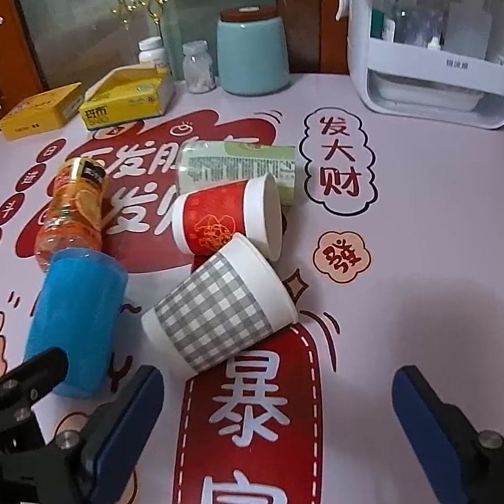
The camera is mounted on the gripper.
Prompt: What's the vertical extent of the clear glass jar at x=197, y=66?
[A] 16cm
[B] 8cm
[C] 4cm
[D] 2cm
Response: B

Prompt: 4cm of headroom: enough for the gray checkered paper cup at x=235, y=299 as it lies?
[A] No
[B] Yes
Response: A

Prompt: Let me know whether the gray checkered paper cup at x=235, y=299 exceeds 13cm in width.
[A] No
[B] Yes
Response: A

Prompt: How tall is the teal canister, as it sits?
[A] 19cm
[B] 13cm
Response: B

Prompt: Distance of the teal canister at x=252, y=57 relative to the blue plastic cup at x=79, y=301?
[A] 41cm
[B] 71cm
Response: A

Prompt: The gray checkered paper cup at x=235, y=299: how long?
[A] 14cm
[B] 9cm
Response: B

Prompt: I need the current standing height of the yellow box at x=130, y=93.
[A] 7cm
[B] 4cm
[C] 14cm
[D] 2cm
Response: A

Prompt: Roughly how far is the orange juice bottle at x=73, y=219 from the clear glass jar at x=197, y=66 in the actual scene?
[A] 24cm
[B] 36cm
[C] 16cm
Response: B

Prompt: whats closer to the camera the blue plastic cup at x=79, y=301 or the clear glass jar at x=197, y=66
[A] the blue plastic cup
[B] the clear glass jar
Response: A

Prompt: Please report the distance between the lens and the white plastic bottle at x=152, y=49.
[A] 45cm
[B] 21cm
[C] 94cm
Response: A

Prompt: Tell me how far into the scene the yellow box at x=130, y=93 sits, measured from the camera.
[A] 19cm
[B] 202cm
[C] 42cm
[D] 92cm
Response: C

